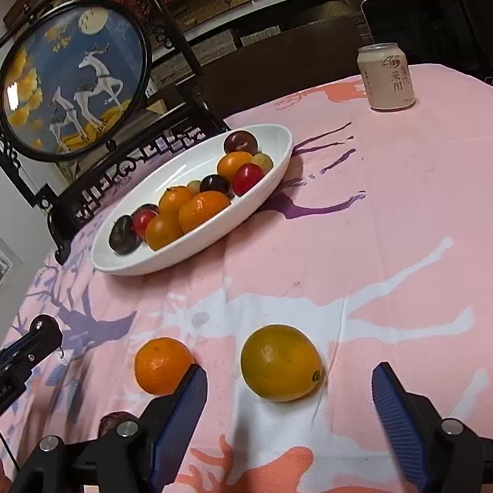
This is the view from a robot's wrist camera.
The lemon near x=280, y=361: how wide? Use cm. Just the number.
3.6
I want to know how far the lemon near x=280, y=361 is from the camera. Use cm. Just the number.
12.7
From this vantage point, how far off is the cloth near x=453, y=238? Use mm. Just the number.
163
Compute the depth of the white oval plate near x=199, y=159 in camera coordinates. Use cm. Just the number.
37.6
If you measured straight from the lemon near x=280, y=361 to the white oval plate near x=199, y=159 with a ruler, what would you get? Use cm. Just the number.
35.2
